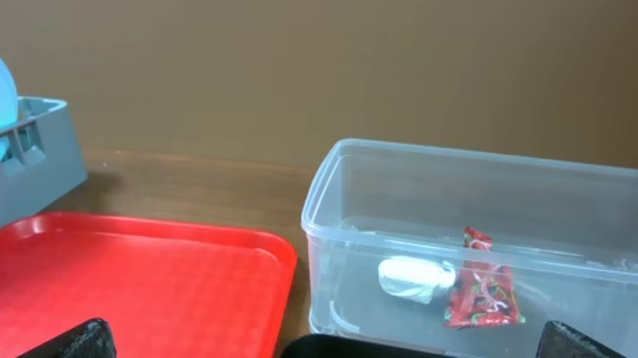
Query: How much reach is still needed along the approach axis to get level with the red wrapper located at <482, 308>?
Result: About 16.3 cm
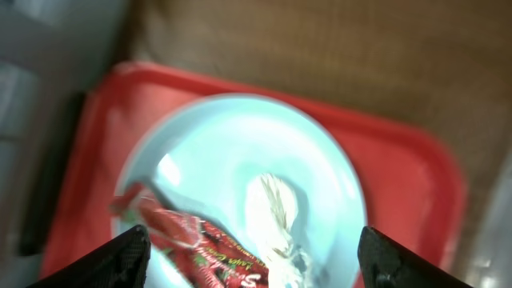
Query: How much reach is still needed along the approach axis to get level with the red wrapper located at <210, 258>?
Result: About 7.0 cm
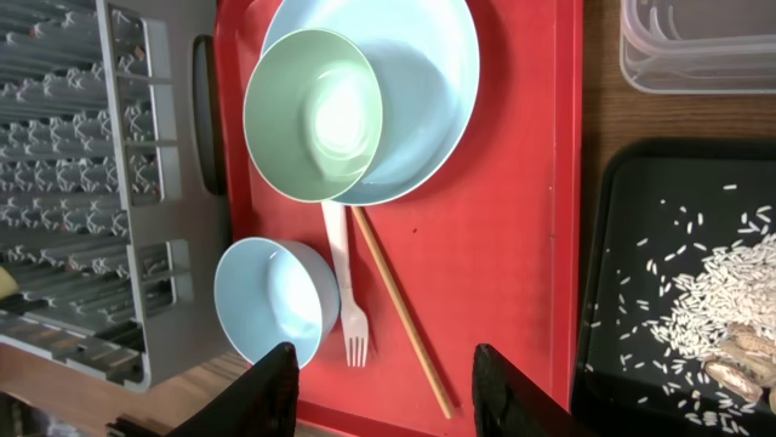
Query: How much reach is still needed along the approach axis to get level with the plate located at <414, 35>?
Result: About 24.2 cm
